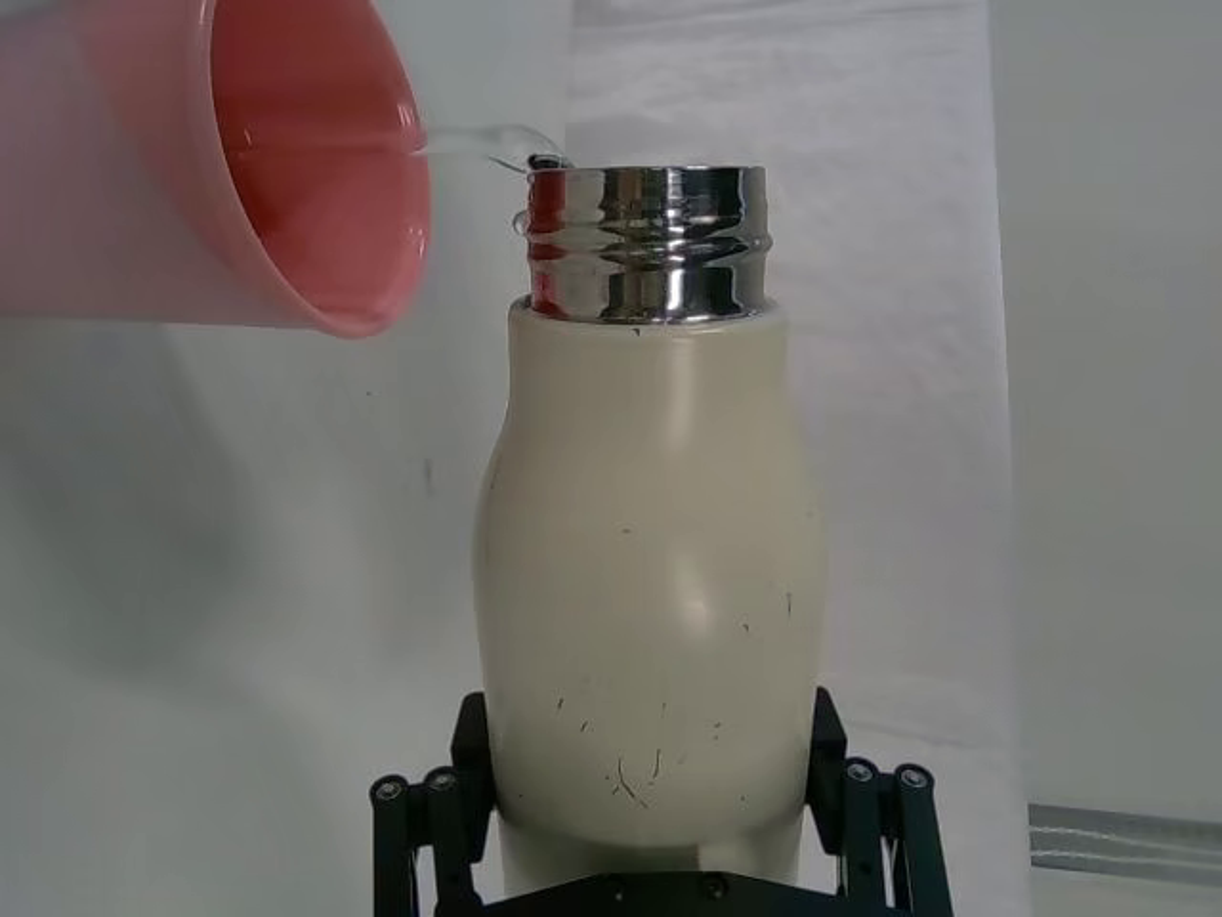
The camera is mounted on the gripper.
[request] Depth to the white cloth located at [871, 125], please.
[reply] 22.1 inches.
